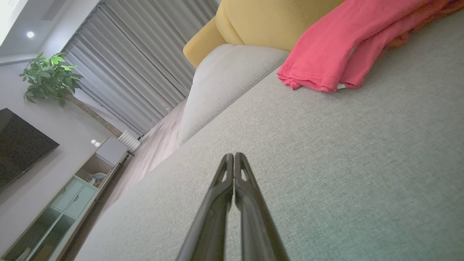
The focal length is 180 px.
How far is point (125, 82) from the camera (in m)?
3.39
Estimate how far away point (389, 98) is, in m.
0.17
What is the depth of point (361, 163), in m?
0.16
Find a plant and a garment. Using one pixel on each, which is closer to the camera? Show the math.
Plant: pixel (50, 77), depth ≈ 239.1 cm
Garment: pixel (364, 26), depth ≈ 19.3 cm
Comparison: 19.3 < 239.1
Closer: garment
